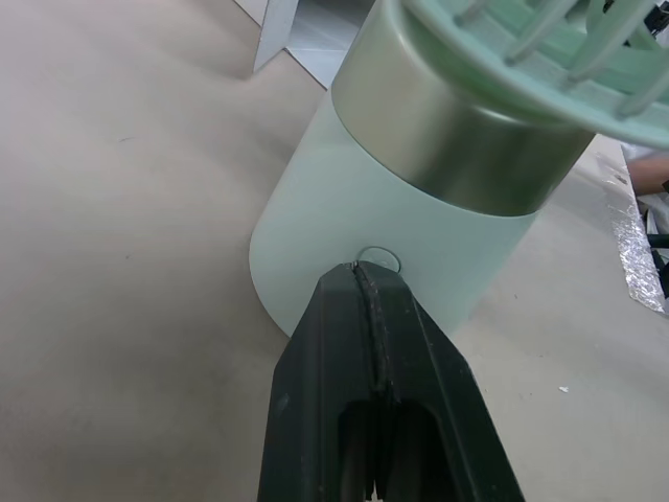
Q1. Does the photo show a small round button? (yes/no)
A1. yes

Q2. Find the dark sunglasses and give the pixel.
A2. No dark sunglasses in view, so I can't say.

